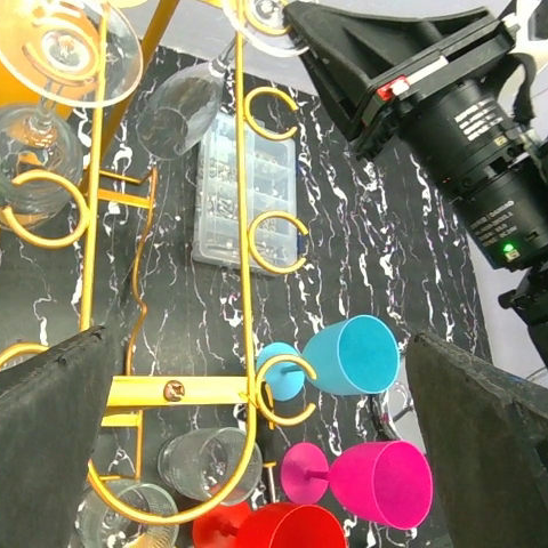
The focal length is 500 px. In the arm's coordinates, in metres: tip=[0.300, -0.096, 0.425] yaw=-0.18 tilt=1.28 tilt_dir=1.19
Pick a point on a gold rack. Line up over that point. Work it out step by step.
Gold rack: pixel (138, 393)
Spot straight below the gripper: (158, 371)
Gap right in the image ≈ -0.008 m
Gap up in the image ≈ -0.010 m
Image right, in the arm's axes = (cos(yaw), sin(yaw)) = (cos(-0.18), sin(-0.18)) = (0.984, -0.179)
Image up, in the arm's axes = (-sin(yaw), cos(yaw)) = (0.179, 0.984)
Move = gap right · image right + gap up · image up = -0.008 · (0.984, -0.179) + (-0.010) · (0.179, 0.984) = (-0.010, -0.008) m
New position = tip + move = (0.300, -0.096) + (-0.010, -0.008) = (0.290, -0.104) m
Length of the move = √((-0.010)² + (-0.008)²) = 0.013 m
Lined up already (within 0.02 m)? 0.013 < 0.02, so yes
